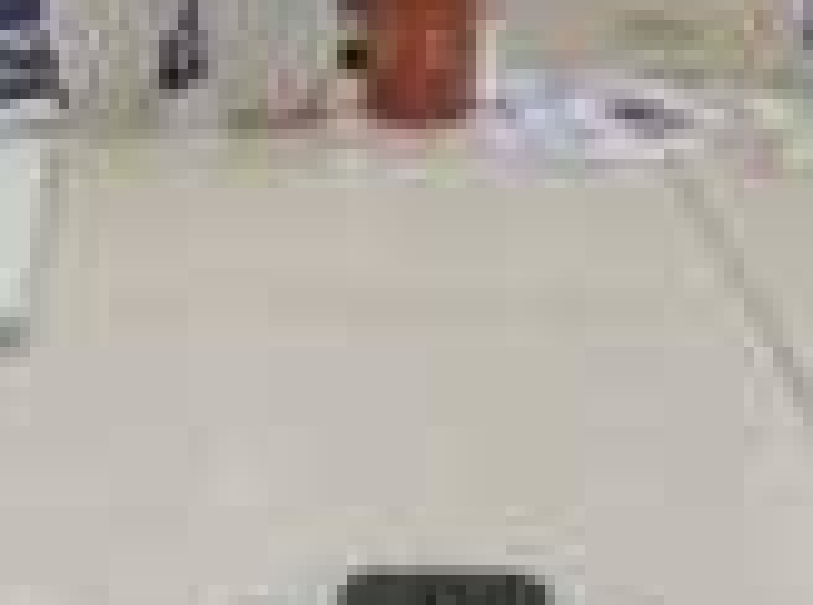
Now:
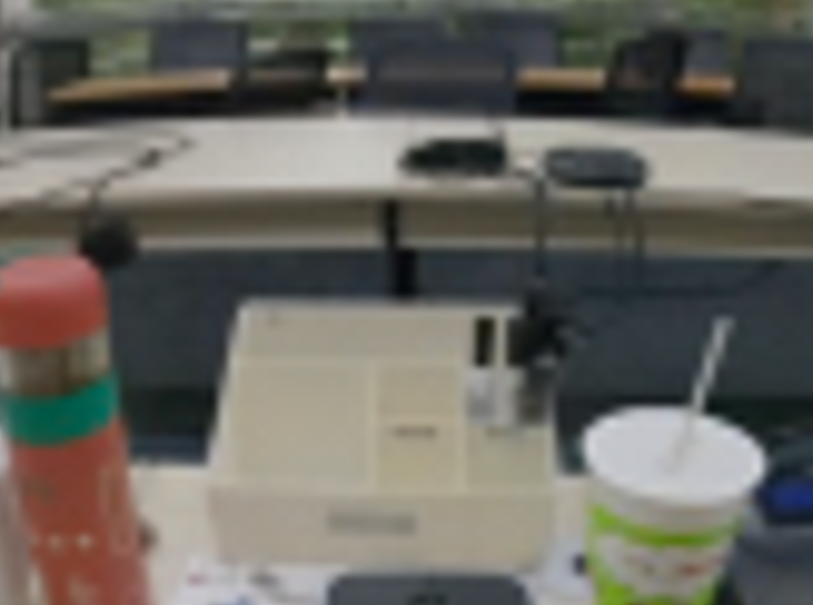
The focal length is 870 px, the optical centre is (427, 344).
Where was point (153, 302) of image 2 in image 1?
hidden
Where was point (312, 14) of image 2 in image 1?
out of view
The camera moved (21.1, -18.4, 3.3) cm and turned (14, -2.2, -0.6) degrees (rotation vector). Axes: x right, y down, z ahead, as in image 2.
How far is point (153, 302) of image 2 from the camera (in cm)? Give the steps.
In image 1: hidden, so can't triangulate
Estimated depth ≈ 196.5 cm
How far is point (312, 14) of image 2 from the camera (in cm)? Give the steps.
In image 1: out of view, so can't triangulate
Estimated depth ≈ 477.6 cm
